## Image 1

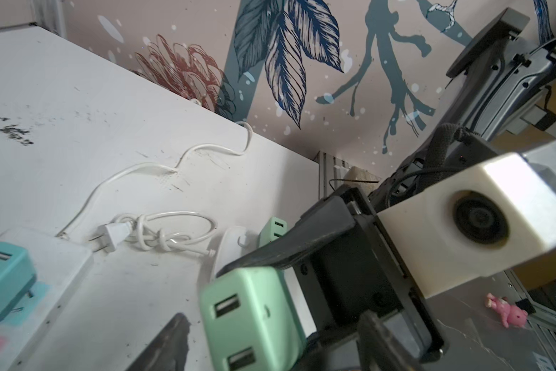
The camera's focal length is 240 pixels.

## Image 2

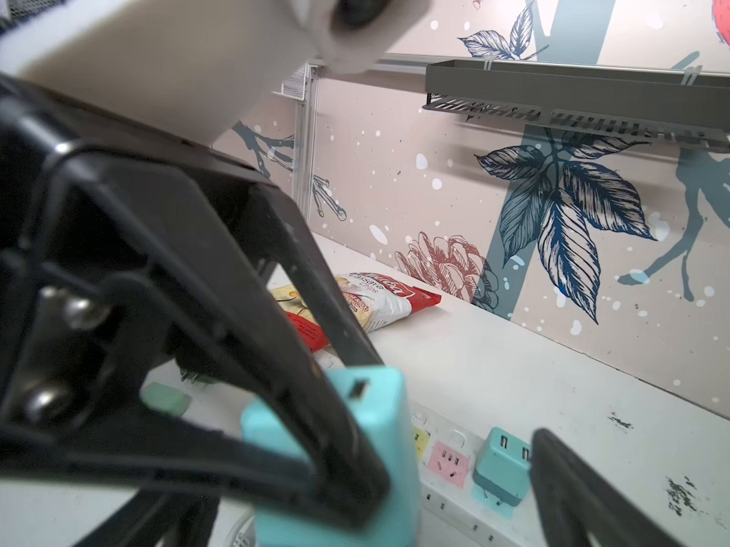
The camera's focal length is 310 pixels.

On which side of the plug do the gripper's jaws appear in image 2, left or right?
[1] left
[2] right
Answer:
[1] left
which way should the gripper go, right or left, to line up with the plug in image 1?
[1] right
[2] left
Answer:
[2] left
